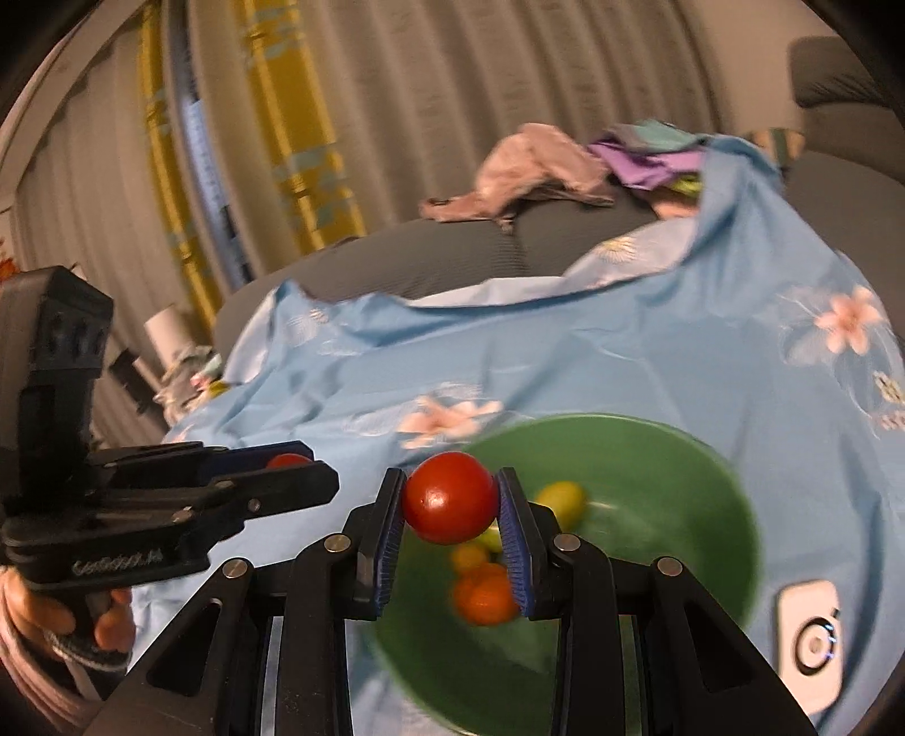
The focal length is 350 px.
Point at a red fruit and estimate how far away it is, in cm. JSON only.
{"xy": [451, 499], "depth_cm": 10.2}
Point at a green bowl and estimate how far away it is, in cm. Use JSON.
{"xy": [661, 494], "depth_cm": 19.6}
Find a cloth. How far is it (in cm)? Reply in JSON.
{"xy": [538, 162], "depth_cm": 50.4}
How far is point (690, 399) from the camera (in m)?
0.303
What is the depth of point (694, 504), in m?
0.168
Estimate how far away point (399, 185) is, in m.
0.924
